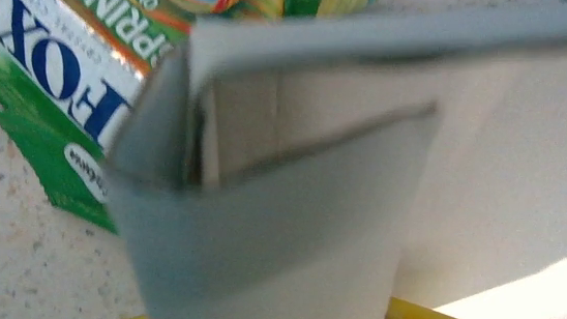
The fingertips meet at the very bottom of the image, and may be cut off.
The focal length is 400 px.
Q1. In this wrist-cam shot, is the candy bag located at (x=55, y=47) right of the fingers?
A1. No.

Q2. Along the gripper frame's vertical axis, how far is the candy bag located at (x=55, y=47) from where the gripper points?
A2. Up: 1.9 inches.

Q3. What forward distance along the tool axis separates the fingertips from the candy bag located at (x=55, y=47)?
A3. 2.6 inches.

